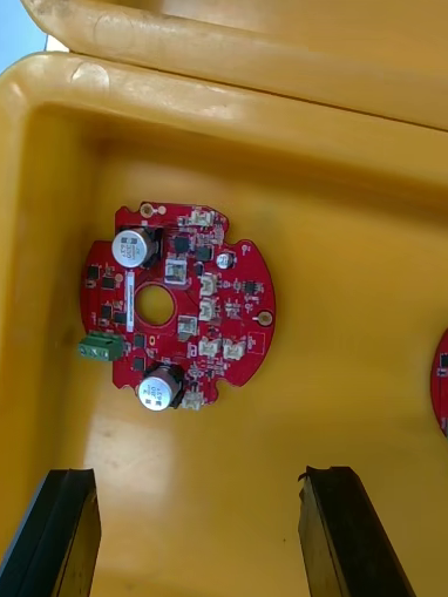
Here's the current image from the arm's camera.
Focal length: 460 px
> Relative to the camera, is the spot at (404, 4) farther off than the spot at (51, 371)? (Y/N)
N
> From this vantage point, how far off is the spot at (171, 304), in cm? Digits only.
21.1
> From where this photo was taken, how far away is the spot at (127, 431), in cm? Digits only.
23.3
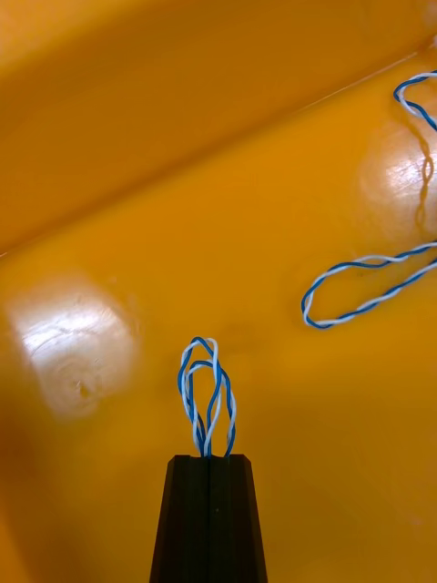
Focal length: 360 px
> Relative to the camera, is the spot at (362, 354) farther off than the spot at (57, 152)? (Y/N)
Y
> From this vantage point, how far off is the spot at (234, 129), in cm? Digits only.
11.8
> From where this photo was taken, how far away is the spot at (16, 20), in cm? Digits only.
6.0
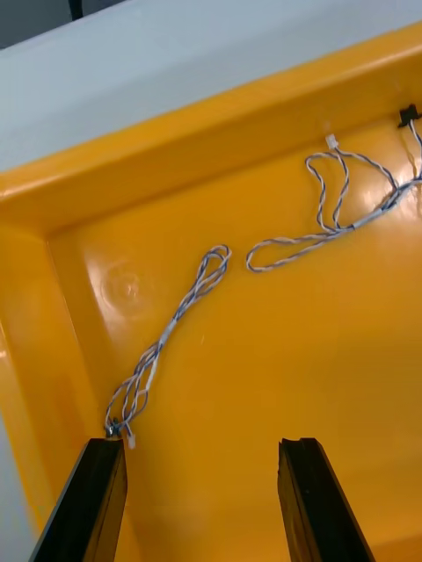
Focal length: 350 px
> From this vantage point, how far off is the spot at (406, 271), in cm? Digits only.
22.6
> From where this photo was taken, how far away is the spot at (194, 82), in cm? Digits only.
24.3
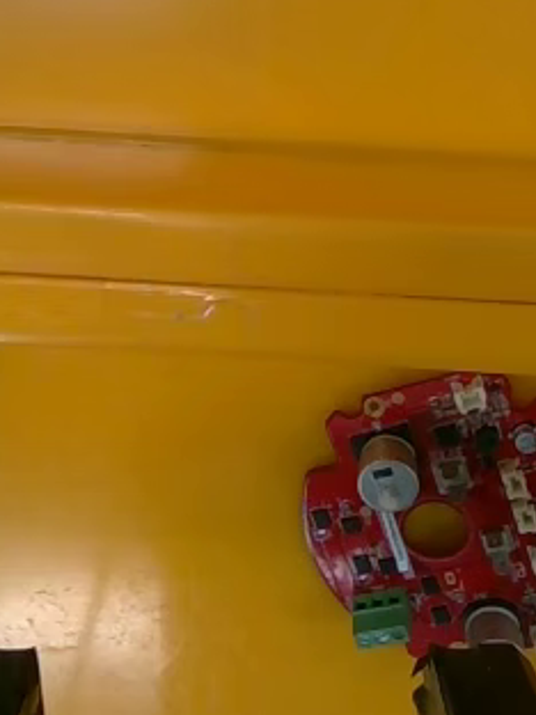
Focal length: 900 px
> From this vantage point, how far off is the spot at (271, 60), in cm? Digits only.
22.4
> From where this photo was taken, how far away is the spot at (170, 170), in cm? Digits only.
20.6
